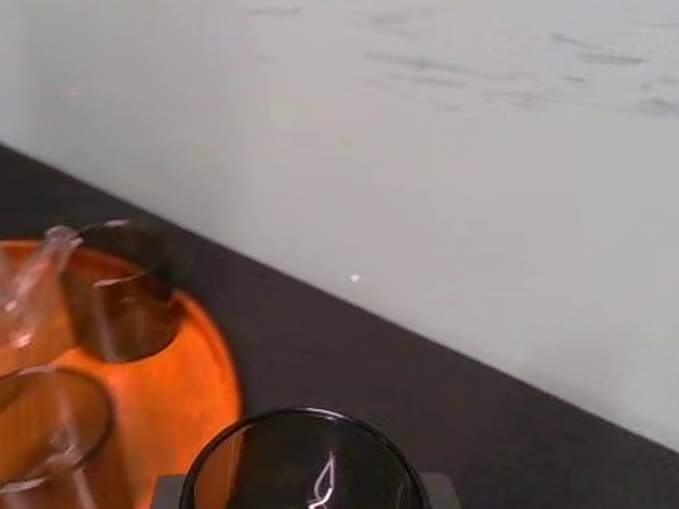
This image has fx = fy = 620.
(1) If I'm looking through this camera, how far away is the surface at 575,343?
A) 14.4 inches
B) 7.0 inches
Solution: A
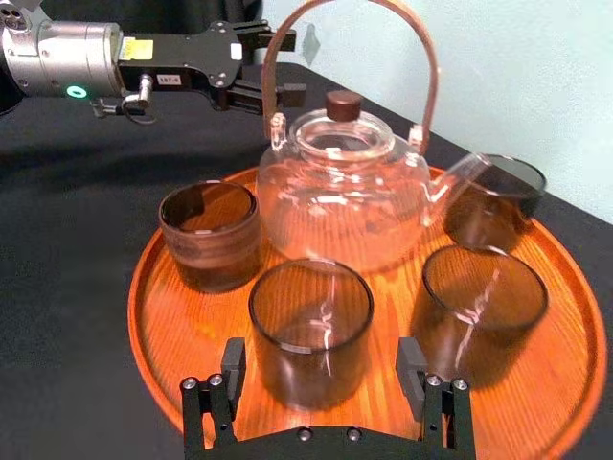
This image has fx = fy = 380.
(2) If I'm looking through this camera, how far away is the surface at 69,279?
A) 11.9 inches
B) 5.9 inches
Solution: A
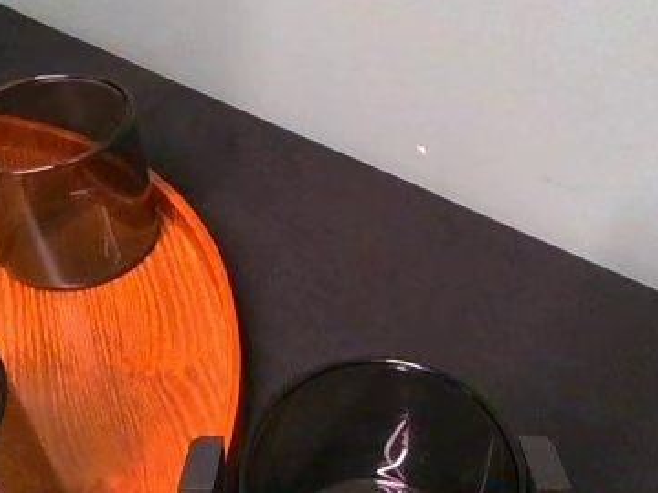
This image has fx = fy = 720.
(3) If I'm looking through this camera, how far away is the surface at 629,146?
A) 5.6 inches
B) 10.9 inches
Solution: B
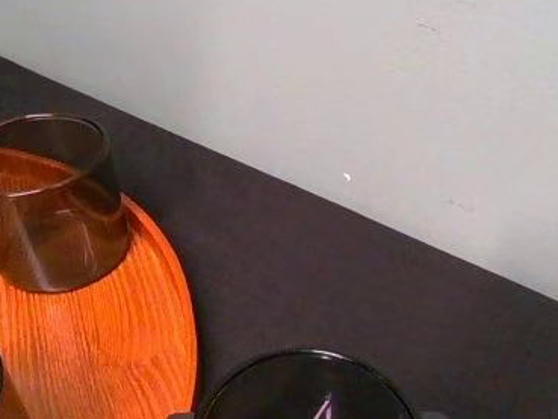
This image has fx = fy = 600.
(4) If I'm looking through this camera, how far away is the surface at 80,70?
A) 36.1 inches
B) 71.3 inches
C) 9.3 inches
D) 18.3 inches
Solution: D
